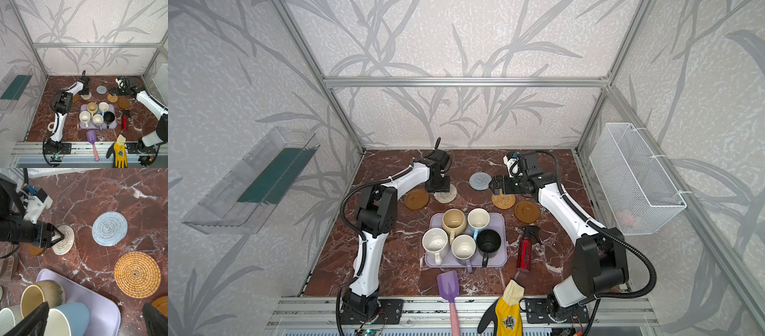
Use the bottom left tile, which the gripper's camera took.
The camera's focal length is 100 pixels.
Query: Which side of the fingers is the rattan coaster at [137, 274] on, and how far over? In cm, please.
Result: 11.0 to the right
Query: How much reach is still needed along the approach axis to get level with the rattan coaster at [137, 274]? In cm, please.
Result: 12.5
